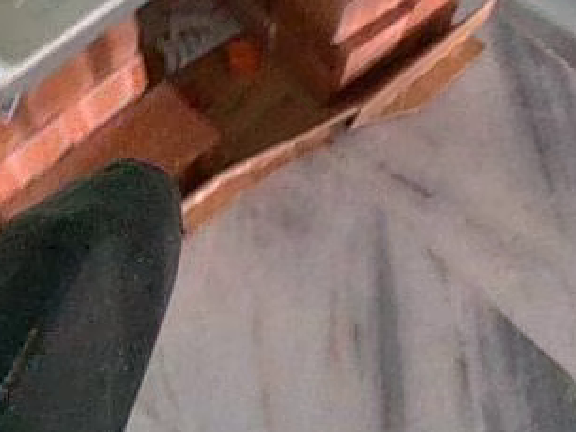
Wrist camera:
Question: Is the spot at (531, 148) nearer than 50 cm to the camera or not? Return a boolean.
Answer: False

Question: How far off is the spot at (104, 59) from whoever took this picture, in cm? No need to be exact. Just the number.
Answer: 72

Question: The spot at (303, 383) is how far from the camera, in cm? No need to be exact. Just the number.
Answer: 78

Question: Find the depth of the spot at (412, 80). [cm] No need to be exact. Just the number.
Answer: 87

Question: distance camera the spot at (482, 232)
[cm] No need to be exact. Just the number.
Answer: 85

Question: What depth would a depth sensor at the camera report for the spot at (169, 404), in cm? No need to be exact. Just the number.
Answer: 77

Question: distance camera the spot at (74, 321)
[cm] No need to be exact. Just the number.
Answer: 7

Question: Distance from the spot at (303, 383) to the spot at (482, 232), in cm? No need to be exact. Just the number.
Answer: 26

